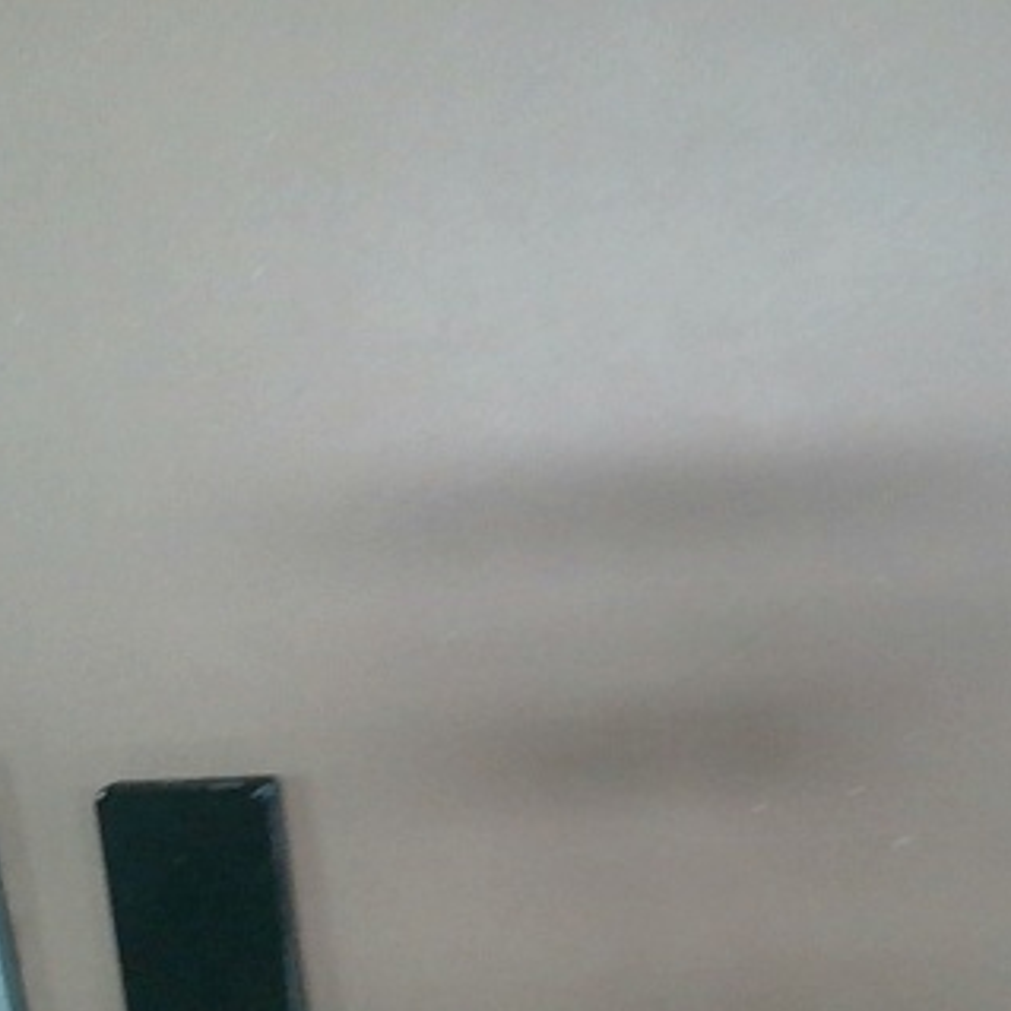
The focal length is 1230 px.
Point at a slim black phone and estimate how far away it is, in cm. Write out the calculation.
Location: (198, 869)
Edges: (120, 974), (296, 953)
Span in pixels = sqrt((296 - 120)^2 + (974 - 953)^2) = 177 px
Real span ≈ 7.4 cm
Distance = focal length * real span / span in pixels = 1230 * 7.4 / 177 = 51.4 cm
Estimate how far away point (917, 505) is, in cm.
45.0
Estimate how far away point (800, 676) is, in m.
0.466
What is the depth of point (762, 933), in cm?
48.9
